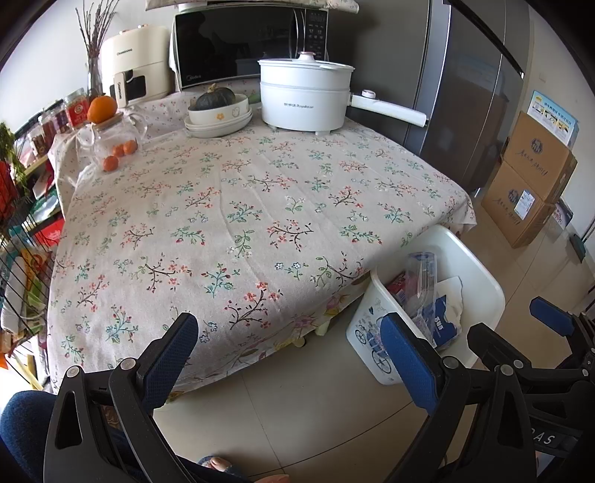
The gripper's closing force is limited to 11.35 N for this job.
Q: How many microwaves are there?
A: Just one
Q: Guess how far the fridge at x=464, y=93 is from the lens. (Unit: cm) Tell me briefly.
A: Looking through the camera, the fridge at x=464, y=93 is about 48.3cm away.
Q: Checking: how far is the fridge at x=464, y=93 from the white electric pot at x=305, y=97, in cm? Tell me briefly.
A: distance from the fridge at x=464, y=93 to the white electric pot at x=305, y=97 is roughly 51.3cm
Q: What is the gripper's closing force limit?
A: The closing force limit is 11.35 N.
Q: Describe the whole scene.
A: A table covered with a patterned cloth stands in a home, with several kitchen appliances and some food towards the back of it. A white bin is on the tiled floor beside the table, and cardboard boxes are stacked further back on the right. Black gripper parts with blue pads reach in from the bottom of the view.
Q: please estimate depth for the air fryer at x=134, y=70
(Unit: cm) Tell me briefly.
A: The depth of the air fryer at x=134, y=70 is 45.0cm.
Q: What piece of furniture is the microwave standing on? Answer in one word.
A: Table
